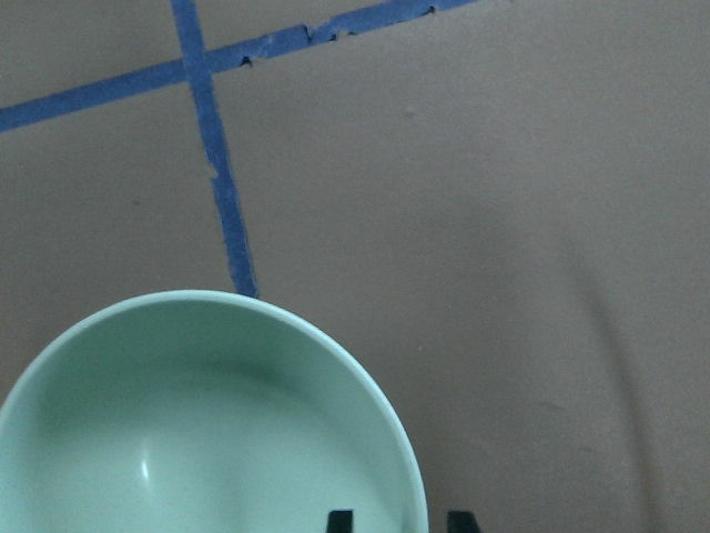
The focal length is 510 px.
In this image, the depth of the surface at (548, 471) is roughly 19.4 centimetres.
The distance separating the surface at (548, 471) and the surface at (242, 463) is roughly 11.6 centimetres.
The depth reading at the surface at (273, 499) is 19.5 centimetres.
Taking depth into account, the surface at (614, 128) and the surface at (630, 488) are 13.6 centimetres apart.
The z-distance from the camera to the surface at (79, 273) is 21.4 centimetres.
